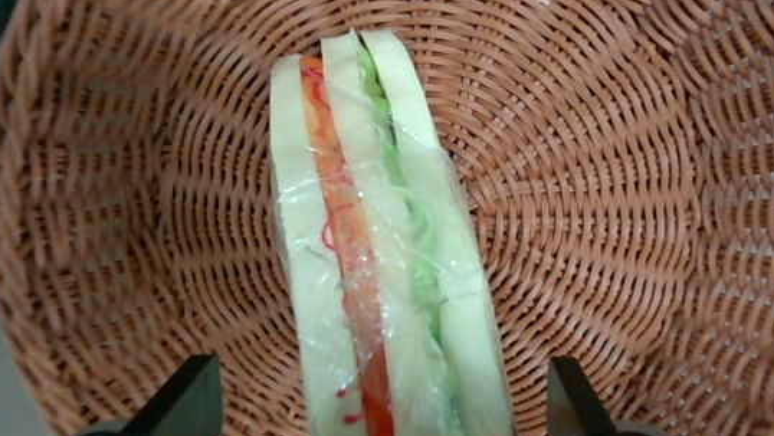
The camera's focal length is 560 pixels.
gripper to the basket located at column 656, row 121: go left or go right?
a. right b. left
a. right
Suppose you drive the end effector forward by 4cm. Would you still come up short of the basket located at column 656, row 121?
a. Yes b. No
a. Yes
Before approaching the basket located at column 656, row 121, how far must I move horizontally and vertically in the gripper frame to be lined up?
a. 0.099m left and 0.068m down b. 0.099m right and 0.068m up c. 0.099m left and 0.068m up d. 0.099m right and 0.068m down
b. 0.099m right and 0.068m up
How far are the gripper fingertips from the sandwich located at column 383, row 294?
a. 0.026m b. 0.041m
b. 0.041m
